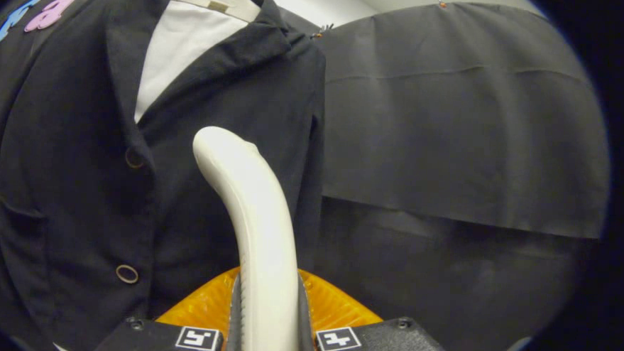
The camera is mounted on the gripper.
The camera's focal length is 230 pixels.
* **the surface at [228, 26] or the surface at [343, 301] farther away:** the surface at [228, 26]
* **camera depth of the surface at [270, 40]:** 23.2 cm
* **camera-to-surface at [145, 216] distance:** 16.5 cm
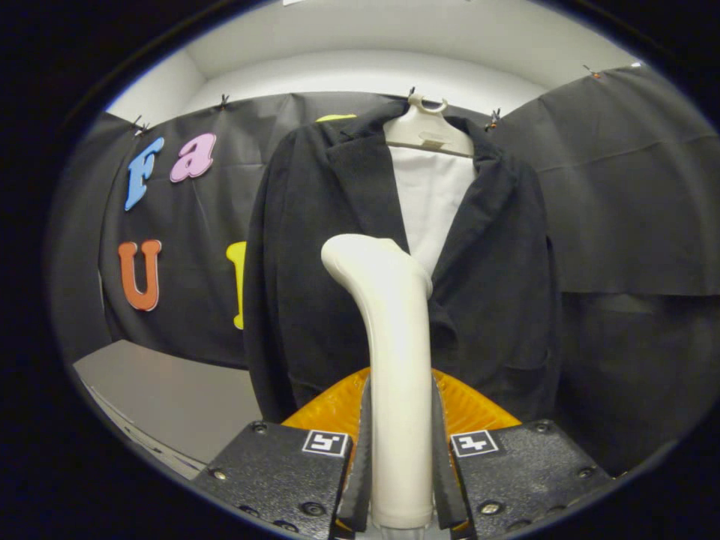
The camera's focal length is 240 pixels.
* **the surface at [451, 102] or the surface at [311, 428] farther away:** the surface at [451, 102]
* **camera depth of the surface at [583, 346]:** 37.1 cm
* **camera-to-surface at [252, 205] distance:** 69.2 cm
